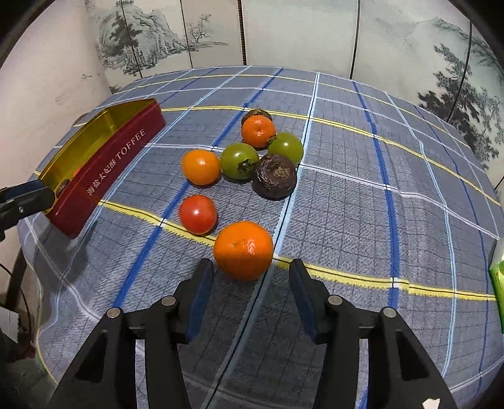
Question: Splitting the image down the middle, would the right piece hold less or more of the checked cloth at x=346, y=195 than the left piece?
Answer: More

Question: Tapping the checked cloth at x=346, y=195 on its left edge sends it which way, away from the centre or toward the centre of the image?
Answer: Away from the centre

